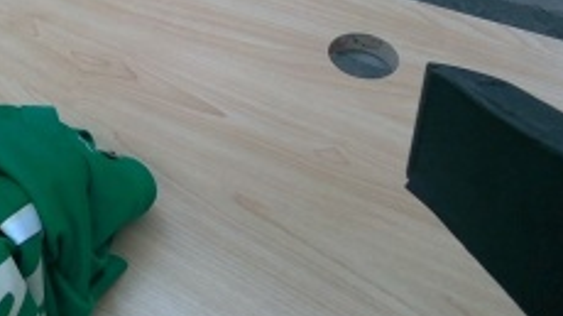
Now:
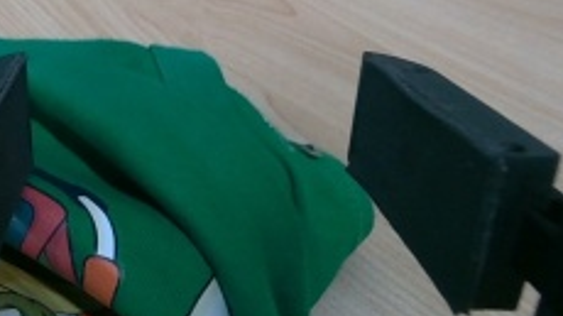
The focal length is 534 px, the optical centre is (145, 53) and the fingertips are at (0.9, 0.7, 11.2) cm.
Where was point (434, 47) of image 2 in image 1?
[222, 90]
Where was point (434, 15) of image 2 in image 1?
[225, 70]
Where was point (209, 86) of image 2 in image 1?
[48, 123]
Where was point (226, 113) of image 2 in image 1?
[54, 135]
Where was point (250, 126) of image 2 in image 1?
[68, 140]
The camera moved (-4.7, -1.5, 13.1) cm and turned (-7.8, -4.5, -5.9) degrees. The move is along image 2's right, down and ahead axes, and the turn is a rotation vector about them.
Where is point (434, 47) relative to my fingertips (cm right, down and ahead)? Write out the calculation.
Same point in image 1: (222, 90)
Lens distortion: small
Corrected for the turn = (222, 90) rotated by (7.8, 4.5, 5.9) degrees = (265, 27)
Parallax in x = 265 - 434 = -169 px
Pixels from centre = 265 - 145 = 120 px
Depth = (focal length * move right - pixels from centre * move ahead) / parallax = (534 * (-4.7) - 120 * 13.1) / (-169) = (-2509.8 - 1572) / (-169) = -4081.8 / (-169) = 24.2 cm
Right of the camera = (x - centre x) * depth / focal length = (434 - 145) * 24.2 / 534 = 13.1 cm
Down from the camera = (y - centre y) * depth / focal length = (47 - 53) * 24.2 / 534 = -0.3 cm
From the fingertips = (right, down, depth) - fingertips = (13.1, -0.3, 24.2) - (0.9, 0.7, 11.2) = (12.2, -1.0, 13.0) cm
Between the fingers? no
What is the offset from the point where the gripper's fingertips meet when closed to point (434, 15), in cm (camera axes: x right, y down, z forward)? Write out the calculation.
Same point in image 1: (225, 70)
Lens distortion: small
Corrected for the turn = (225, 70) rotated by (7.8, 4.5, 5.9) degrees = (270, 7)
Parallax in x = 270 - 434 = -164 px
Pixels from centre = 270 - 145 = 125 px
Depth = (focal length * move right - pixels from centre * move ahead) / parallax = (534 * (-4.7) - 125 * 13.1) / (-164) = (-2509.8 - 1637.5) / (-164) = -4147.3 / (-164) = 25.3 cm
Right of the camera = (x - centre x) * depth / focal length = (434 - 145) * 25.3 / 534 = 13.7 cm
Down from the camera = (y - centre y) * depth / focal length = (15 - 53) * 25.3 / 534 = -1.8 cm
From the fingertips = (right, down, depth) - fingertips = (13.7, -1.8, 25.3) - (0.9, 0.7, 11.2) = (12.8, -2.5, 14.1) cm
Between the fingers? no
